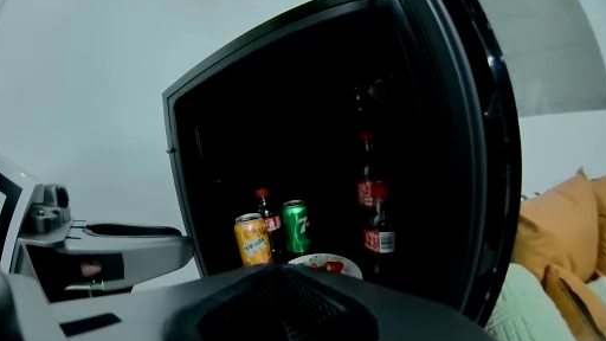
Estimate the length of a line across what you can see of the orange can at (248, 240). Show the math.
Physical size ≈ 5.6 cm
Edges: (238, 243), (267, 236)
Size in the image = sqrt((267 - 238)^2 + (243 - 236)^2) = 30 px
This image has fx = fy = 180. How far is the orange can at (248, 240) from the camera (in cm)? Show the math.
Depth = focal length * physical size / size in the image = 180 * 5.6 / 30 = 33.6 cm
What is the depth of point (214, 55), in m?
0.205
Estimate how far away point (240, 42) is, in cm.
18.5
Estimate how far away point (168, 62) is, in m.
0.516
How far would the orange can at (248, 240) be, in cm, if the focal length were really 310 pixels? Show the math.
Depth = focal length * physical size / size in the image = 310 * 5.6 / 30 = 57.9 cm
